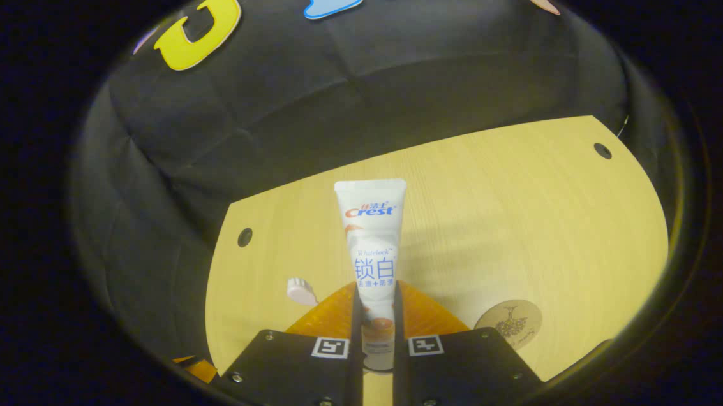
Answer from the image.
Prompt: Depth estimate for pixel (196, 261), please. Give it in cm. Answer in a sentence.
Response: The distance between the lens and pixel (196, 261) is 58.7 cm.

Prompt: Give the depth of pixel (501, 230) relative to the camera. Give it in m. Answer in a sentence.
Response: From the viewpoint of this photo, pixel (501, 230) is 0.236 m away.

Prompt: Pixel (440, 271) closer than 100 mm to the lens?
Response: No

